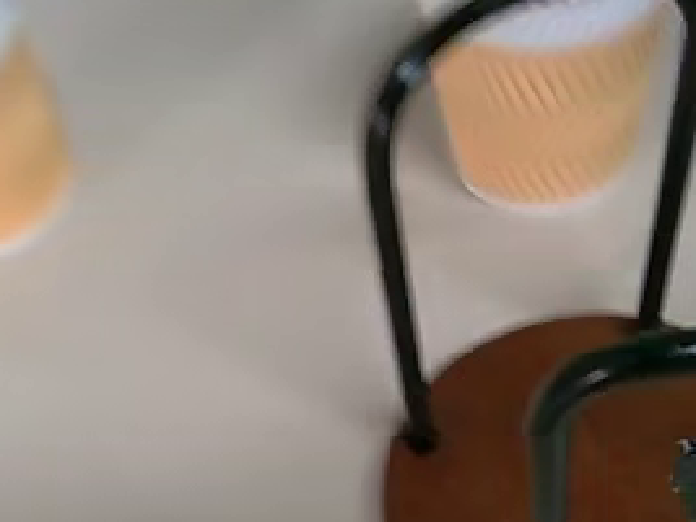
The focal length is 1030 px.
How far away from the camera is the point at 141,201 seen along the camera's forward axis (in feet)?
1.142

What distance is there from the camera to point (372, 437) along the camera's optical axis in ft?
0.894

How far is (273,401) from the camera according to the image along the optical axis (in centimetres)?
28.5

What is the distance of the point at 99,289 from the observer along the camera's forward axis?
32.5cm

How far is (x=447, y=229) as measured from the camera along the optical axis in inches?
12.49

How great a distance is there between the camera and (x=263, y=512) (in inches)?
10.28

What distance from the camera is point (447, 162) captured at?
33.6cm

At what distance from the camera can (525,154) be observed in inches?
11.83

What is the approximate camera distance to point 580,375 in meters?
0.142

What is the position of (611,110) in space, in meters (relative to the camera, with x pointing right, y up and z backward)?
(0.070, 0.039, -0.292)

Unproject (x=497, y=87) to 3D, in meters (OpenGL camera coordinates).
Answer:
(0.038, 0.045, -0.283)
